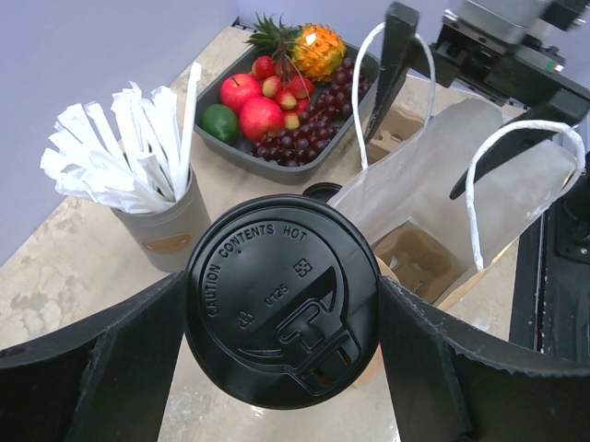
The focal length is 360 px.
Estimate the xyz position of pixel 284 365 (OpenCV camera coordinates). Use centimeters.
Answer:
(-0.6, 5.5, 13.9)

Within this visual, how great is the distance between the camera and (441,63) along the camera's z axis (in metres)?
0.277

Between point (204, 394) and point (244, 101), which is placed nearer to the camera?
point (204, 394)

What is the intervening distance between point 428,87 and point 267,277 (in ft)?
2.438

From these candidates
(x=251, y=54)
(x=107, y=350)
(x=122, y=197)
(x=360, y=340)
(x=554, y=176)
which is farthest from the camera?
(x=251, y=54)

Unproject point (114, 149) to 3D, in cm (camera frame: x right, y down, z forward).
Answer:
(-21.6, -8.6, 41.4)

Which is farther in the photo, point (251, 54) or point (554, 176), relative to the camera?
point (251, 54)

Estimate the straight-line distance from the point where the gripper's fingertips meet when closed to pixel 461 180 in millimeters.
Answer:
218

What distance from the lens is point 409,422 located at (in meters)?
0.101

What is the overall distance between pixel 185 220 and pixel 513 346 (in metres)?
0.396

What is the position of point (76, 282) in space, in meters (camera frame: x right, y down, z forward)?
(-0.319, 0.083, 0.507)

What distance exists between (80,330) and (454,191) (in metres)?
0.293

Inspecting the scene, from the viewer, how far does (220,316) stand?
14.3cm

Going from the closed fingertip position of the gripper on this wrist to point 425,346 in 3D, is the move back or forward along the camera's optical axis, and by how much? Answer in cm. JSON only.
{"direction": "back", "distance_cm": 5.9}

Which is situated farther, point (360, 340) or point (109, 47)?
point (109, 47)

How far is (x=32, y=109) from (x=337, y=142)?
437mm

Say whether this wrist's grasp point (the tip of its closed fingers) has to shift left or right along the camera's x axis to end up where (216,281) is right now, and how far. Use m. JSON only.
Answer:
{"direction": "left", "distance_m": 0.026}

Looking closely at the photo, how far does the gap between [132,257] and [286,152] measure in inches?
11.20

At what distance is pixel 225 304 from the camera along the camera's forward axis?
0.143m

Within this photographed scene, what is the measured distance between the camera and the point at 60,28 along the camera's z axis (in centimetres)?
48.2

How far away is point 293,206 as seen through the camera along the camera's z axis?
0.148 meters

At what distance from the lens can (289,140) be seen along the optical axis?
0.583 m

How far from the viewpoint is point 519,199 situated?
0.322 metres

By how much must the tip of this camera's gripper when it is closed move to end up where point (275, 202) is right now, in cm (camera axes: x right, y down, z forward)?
(-0.2, -3.3, 0.1)

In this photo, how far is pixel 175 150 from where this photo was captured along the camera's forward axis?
1.357 ft

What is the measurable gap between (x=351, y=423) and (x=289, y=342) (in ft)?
1.158

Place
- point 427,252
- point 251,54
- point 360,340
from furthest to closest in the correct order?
point 251,54, point 427,252, point 360,340
